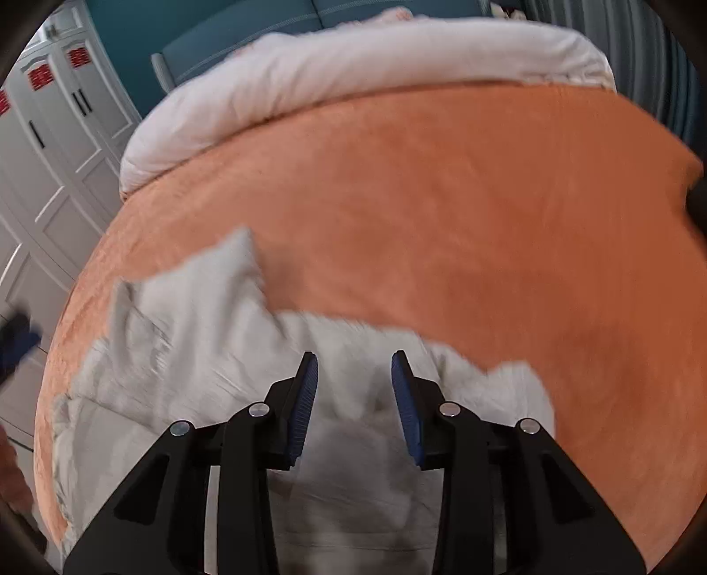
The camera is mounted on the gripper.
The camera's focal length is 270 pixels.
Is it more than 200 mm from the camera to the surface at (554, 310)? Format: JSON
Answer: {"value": false}
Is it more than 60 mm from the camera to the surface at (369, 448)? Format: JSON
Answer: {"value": true}
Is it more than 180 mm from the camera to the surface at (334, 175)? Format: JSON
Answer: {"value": true}
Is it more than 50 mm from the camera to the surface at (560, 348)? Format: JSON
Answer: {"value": true}
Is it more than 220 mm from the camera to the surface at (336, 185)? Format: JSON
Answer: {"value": true}
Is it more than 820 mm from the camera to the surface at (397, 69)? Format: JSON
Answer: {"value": false}
